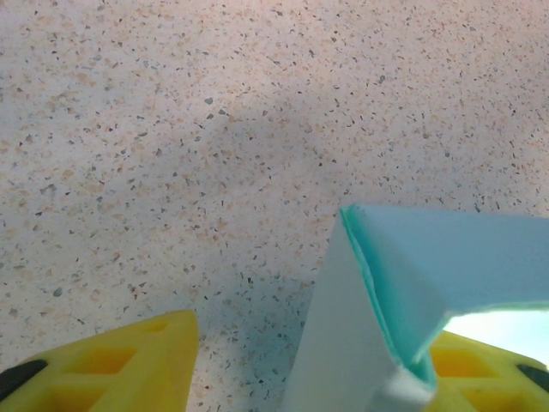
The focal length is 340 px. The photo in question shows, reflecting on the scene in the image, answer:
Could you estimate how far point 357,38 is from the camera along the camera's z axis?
212 millimetres

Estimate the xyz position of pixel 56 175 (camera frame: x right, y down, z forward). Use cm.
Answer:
(-9.4, -1.3, 14.3)

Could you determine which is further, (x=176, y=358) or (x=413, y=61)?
(x=413, y=61)

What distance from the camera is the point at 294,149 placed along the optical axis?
17.6 cm

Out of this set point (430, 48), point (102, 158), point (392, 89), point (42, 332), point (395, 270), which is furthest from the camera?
point (430, 48)

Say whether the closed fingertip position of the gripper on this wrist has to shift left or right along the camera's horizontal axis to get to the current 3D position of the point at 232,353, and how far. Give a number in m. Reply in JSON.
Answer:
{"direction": "left", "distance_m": 0.019}

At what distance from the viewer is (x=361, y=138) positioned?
0.190 meters

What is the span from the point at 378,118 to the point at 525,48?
158 mm

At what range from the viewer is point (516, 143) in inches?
8.70

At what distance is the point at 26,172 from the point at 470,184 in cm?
23.2

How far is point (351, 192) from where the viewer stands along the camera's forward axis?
0.178m

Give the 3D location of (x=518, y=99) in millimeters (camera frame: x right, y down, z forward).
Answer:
(173, -75, 234)

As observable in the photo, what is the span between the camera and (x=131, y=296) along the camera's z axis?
137 millimetres

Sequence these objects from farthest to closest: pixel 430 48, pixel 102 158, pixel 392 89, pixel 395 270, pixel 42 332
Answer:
pixel 430 48 → pixel 392 89 → pixel 102 158 → pixel 42 332 → pixel 395 270

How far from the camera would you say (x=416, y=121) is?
20.4 centimetres

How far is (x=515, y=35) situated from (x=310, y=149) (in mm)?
210

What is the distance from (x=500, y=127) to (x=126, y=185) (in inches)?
9.19

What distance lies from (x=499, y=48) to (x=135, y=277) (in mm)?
290

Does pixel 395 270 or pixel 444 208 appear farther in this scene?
pixel 444 208

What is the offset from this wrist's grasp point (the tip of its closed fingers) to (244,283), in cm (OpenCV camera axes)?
(-1.5, 0.1, 5.7)

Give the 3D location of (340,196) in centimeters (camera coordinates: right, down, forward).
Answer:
(3.5, -0.4, 17.5)

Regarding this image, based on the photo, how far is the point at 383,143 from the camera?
19.2 centimetres

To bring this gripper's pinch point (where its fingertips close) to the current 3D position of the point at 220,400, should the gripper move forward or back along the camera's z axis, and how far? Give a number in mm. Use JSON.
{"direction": "forward", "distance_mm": 41}

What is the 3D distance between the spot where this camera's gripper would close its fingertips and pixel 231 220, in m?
0.073

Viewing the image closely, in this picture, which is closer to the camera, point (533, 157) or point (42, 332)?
point (42, 332)

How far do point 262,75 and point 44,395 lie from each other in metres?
0.169

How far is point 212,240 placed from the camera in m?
0.152
